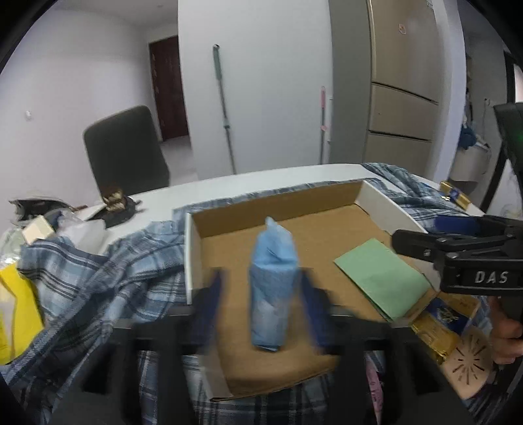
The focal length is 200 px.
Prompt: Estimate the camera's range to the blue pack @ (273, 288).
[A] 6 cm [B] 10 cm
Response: [B] 10 cm

